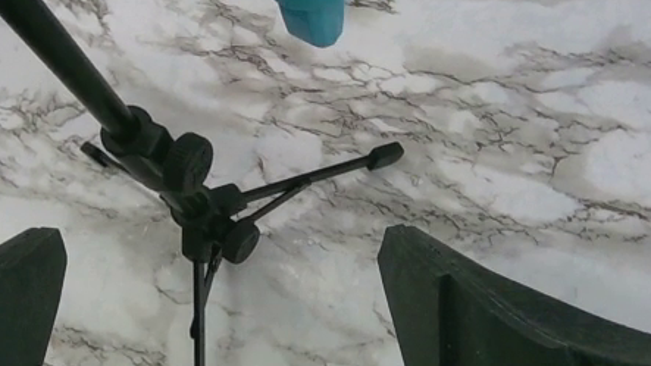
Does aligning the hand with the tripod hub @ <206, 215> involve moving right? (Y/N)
N

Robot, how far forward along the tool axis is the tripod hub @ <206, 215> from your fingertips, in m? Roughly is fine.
0.07 meters

